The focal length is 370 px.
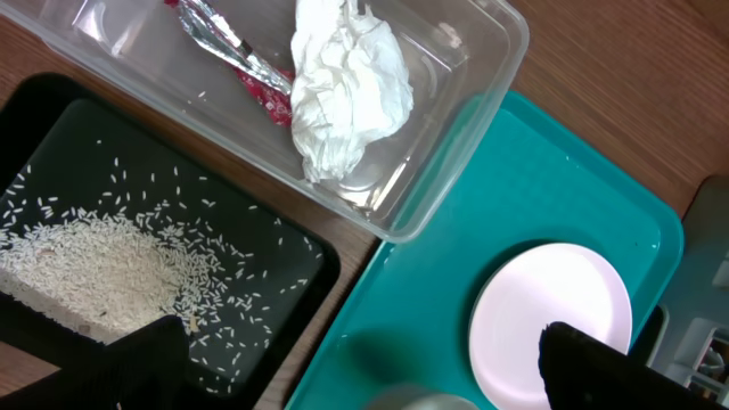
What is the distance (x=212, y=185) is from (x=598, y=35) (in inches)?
16.52

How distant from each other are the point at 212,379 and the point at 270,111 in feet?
0.804

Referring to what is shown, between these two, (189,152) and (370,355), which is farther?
(370,355)

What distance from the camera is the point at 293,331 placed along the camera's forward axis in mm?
343

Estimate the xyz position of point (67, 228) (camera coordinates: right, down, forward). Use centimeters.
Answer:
(-24.6, 1.8, 30.2)

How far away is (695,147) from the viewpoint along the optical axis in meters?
0.420

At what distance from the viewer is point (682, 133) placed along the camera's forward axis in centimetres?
41.6

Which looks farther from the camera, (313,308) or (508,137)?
(508,137)

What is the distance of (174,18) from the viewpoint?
30.6 cm

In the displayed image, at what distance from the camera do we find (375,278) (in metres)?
0.356

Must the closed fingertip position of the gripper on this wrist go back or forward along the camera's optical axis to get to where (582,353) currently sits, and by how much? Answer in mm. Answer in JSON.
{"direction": "back", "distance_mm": 17}

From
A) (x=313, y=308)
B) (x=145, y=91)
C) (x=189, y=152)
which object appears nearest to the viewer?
(x=145, y=91)

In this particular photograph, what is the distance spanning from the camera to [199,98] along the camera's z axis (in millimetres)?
313

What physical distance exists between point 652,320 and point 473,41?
0.359 metres

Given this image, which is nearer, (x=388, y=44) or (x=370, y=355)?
(x=388, y=44)

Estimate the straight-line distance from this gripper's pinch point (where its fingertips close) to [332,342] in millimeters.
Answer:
273

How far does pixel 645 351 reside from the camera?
1.292 feet

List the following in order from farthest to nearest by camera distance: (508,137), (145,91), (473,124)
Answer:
(508,137), (145,91), (473,124)

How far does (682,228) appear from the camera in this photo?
1.371 ft

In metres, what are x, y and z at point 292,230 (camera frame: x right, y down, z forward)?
(-0.068, 0.022, 0.338)

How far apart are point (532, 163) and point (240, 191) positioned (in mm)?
289

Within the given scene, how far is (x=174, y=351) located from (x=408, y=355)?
31.3 cm

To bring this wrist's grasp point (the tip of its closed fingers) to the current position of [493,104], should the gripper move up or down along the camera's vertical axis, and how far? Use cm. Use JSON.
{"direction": "up", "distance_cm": 10.6}

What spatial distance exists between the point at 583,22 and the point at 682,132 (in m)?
0.174

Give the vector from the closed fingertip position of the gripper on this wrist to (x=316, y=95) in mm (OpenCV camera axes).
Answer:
(-38, -121, 193)

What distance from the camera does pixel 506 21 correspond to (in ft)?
0.848

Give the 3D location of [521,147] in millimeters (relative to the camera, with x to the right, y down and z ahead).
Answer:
(158, -61, 377)
